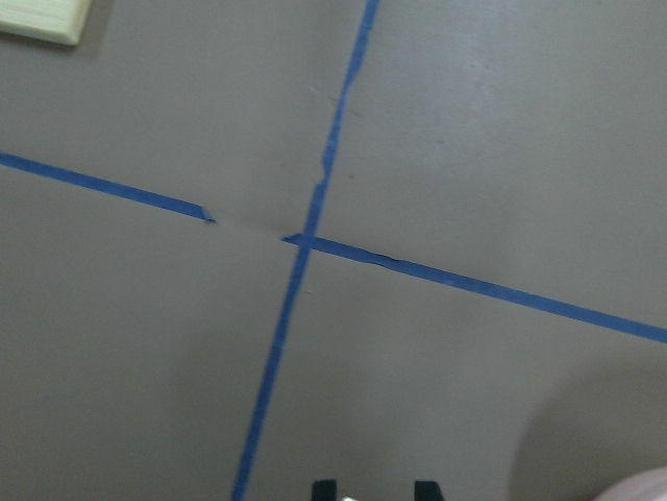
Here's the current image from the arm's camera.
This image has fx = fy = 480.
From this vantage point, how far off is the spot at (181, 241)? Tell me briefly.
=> Looks like 375 mm.
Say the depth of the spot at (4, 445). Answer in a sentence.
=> It's 366 mm away.
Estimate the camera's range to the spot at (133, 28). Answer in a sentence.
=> Its depth is about 395 mm.
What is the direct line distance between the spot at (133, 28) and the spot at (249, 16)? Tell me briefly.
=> Looks like 96 mm.
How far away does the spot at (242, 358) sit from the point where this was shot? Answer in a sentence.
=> That's 364 mm.
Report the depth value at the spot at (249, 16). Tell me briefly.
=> Depth: 391 mm.
